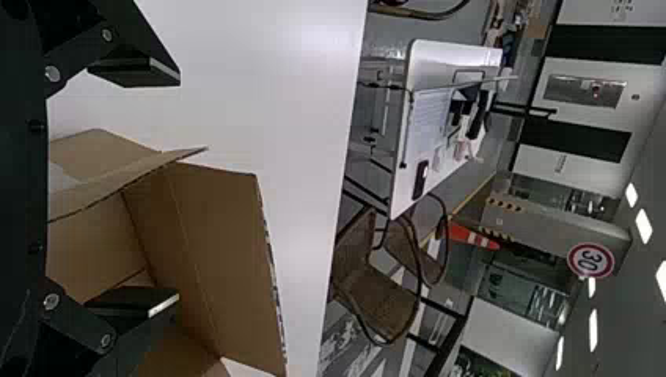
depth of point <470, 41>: 11.9 feet
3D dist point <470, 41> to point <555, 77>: 20.5 feet
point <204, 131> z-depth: 1.2 feet
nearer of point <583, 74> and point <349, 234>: point <349, 234>
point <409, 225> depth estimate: 5.8 feet
